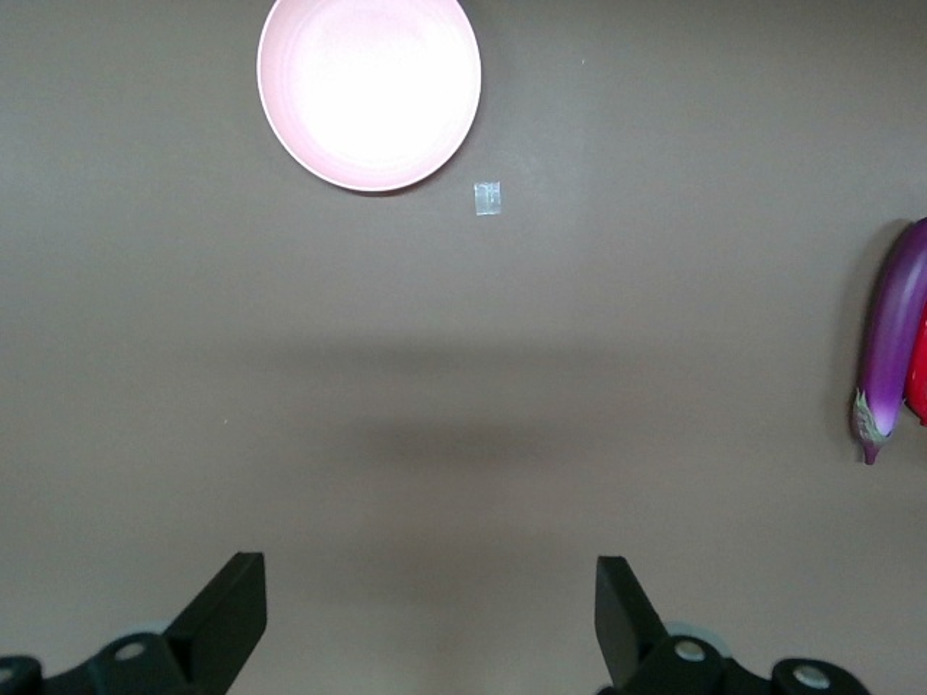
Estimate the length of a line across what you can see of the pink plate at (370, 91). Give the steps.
Physical size ≈ 19.6 cm
Edges: (259, 96), (480, 96)
Size in the image = 480 - 259 = 221 px
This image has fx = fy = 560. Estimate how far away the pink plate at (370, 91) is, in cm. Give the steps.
Distance from the camera = focal length * physical size / size in the image = 560 * 19.6 / 221 = 49.7 cm
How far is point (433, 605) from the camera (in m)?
0.617
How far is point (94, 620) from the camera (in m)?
0.617
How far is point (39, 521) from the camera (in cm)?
59.5
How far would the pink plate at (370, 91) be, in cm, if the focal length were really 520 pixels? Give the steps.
Distance from the camera = focal length * physical size / size in the image = 520 * 19.6 / 221 = 46.1 cm
